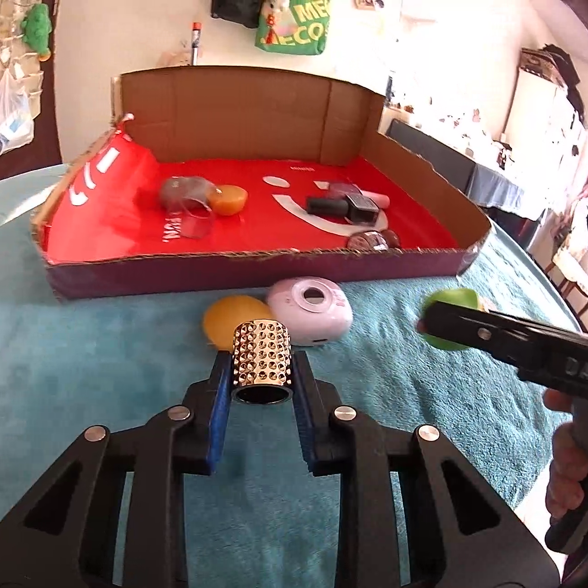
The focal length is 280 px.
* **the gold studded metal cylinder width estimate:** 24 millimeters
* **the gold studded metal cylinder camera range:** 109 millimeters
